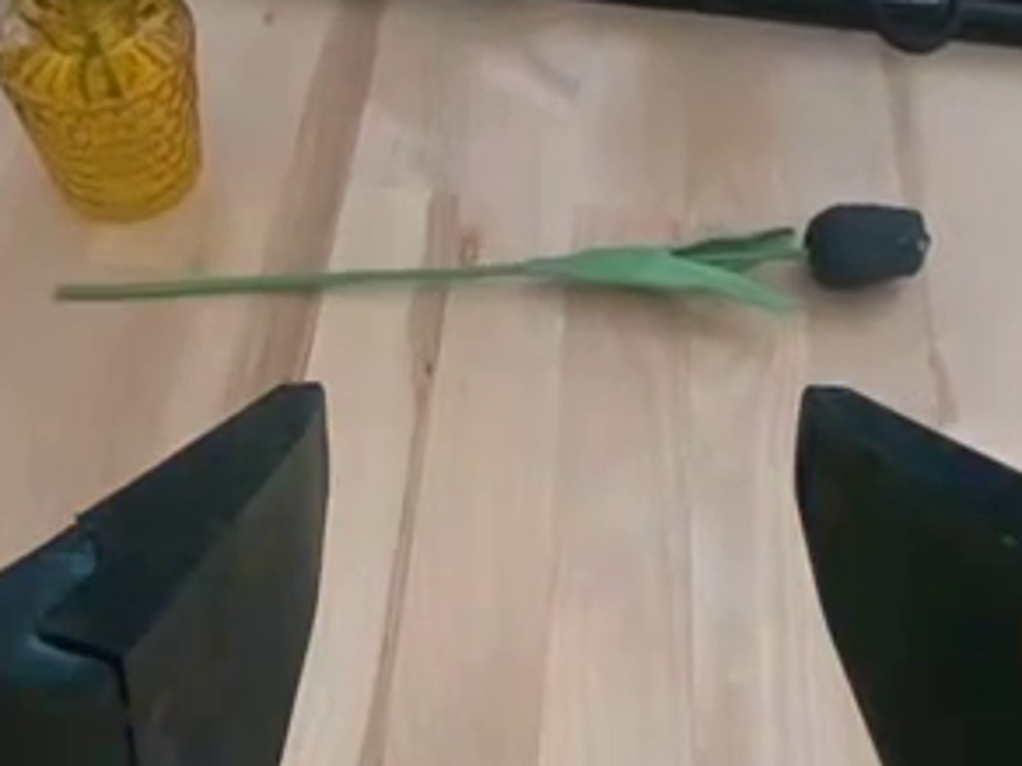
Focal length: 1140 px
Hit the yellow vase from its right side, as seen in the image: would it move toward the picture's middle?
no
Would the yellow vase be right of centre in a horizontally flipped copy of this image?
yes
